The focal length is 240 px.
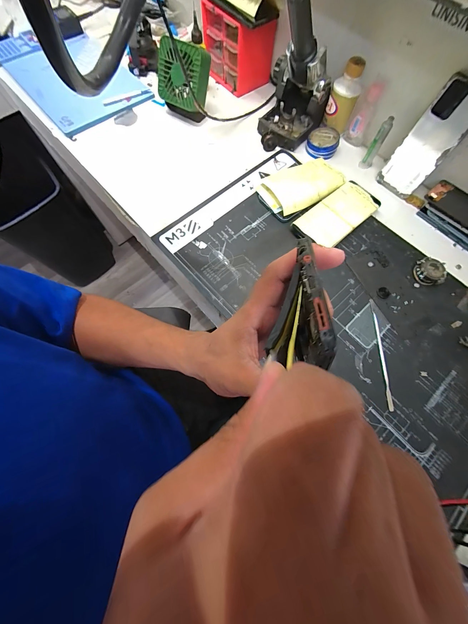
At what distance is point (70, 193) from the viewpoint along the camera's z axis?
3.448 feet

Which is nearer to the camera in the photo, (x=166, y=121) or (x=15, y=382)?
(x=15, y=382)

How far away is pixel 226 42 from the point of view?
50.0 cm

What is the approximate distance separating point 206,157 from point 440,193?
47.3 cm

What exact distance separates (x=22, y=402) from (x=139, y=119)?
61.3 cm

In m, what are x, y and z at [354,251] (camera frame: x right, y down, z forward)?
(0.211, -0.106, 0.426)

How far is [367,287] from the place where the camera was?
40.0 cm

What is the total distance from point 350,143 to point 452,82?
17.9 cm

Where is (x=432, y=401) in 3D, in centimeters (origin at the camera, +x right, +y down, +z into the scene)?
(27.8, 12.5, 34.1)

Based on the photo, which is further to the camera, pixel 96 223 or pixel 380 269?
pixel 96 223

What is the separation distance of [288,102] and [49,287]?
0.586 metres

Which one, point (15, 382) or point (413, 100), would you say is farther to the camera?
point (413, 100)

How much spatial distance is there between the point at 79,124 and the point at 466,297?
2.622ft

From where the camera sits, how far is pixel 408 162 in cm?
43.3

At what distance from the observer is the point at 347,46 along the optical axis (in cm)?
43.1

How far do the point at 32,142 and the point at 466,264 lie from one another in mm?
1277

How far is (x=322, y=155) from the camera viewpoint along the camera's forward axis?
0.496 metres

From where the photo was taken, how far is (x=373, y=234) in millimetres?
437

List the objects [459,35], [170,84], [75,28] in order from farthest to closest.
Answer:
[75,28]
[170,84]
[459,35]

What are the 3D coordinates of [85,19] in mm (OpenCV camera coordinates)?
(-373, -735, 613)

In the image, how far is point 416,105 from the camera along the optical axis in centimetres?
41.8

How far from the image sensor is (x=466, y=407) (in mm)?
338

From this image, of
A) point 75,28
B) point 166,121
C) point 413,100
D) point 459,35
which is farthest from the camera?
point 75,28
